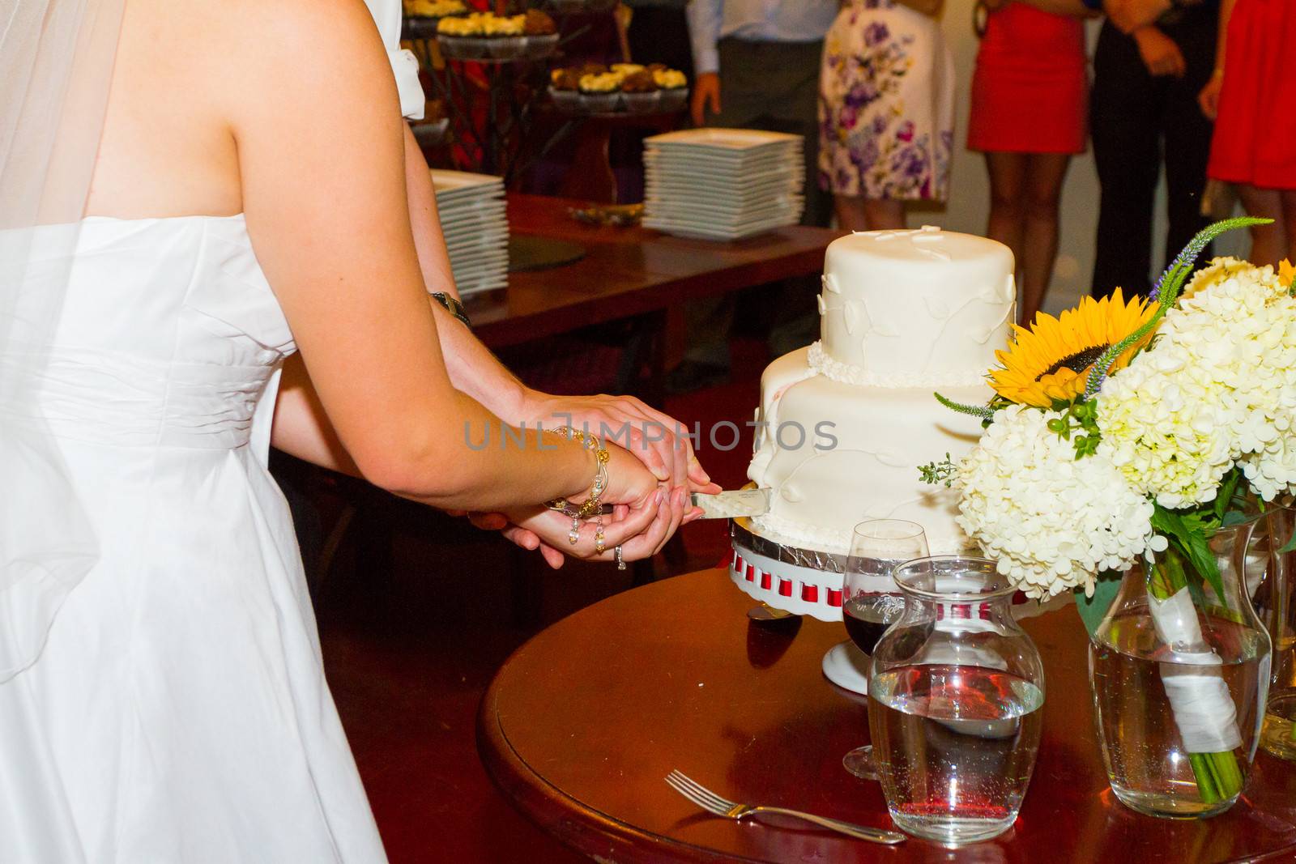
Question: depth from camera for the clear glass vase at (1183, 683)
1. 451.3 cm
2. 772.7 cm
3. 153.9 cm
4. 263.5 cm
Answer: 3

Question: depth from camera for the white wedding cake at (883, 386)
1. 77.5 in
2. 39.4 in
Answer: 1

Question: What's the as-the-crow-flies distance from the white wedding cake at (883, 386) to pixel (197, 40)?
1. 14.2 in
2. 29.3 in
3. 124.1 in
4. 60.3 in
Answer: 2

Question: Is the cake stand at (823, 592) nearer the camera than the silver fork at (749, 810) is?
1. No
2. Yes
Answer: 1

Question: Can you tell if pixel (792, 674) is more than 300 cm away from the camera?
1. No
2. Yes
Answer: 1

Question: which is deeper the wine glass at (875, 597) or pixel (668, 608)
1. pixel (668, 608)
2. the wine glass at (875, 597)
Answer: 1

